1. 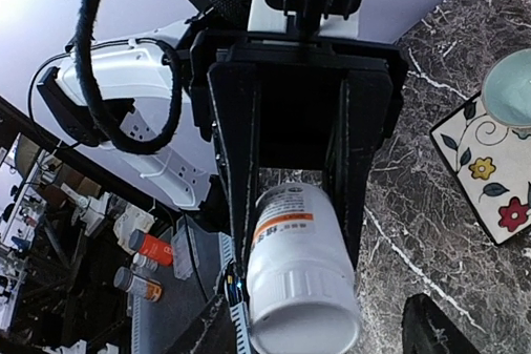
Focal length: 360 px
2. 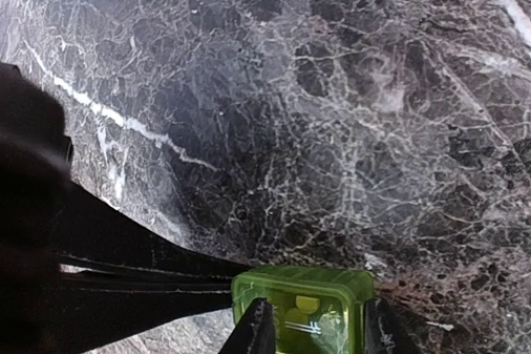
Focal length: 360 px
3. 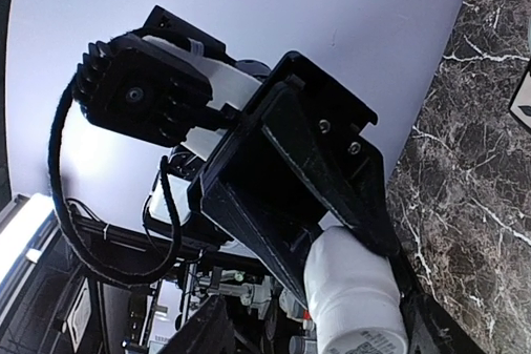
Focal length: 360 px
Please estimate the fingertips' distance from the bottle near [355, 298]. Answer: about 1.1 cm
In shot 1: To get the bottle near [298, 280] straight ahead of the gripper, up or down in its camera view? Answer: up
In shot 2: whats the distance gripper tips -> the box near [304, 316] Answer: about 0.9 cm
